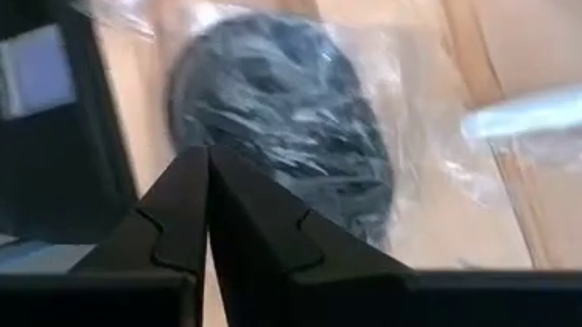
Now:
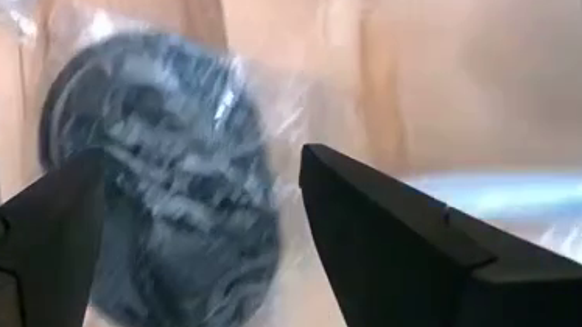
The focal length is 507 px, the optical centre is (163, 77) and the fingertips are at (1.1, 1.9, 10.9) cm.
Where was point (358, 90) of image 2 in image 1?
[444, 33]
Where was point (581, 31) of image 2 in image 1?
out of view
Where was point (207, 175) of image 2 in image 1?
[317, 124]
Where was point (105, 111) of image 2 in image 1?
[219, 86]
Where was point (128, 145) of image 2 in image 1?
[243, 111]
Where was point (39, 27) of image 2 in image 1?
[154, 25]
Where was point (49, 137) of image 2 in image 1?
[173, 116]
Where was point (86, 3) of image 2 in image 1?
out of view
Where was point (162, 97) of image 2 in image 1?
[268, 66]
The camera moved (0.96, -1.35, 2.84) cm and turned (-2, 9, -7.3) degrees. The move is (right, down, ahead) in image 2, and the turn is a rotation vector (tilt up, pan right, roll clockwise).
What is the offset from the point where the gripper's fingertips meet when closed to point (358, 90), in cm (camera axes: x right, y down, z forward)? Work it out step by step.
Same point in image 1: (444, 33)
Lens distortion: small
With the camera's turn undone = (444, 33) rotated by (2, -9, 7.3) degrees = (352, 48)
Shift in y = 48 - 90 = -42 px
Pixels from centre = 48 - 77 = -29 px
Depth = (focal length × move down - pixels from centre × move ahead) / shift = (507 × (-1.35) - (-29) × 2.84) / (-42) = (-684.45 - (-82.36)) / (-42) = -602.09 / (-42) = 14.3 cm
Right of the camera = (x - centre x) × depth / focal length = (358 - 163) × 14.3 / 507 = 5.5 cm
Down from the camera = (y - centre y) × depth / focal length = (90 - 77) × 14.3 / 507 = 0.4 cm
From the fingertips = (right, down, depth) - fingertips = (5.5, 0.4, 14.3) - (1.1, 1.9, 10.9) = (4.4, -1.5, 3.4) cm
Is that point where the fingertips would close? no
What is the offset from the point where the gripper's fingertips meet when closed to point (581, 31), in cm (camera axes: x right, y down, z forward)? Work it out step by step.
Same point in image 1: out of view, so can't triangulate
Depth by eye ≈ 11.8 cm
Right of the camera ≈ 9.9 cm
Down from the camera ≈ -1.1 cm
From the fingertips = (right, down, depth) - fingertips = (9.9, -1.1, 11.8) - (1.1, 1.9, 10.9) = (8.8, -3.0, 0.9) cm
Is that point where the fingertips would close? no
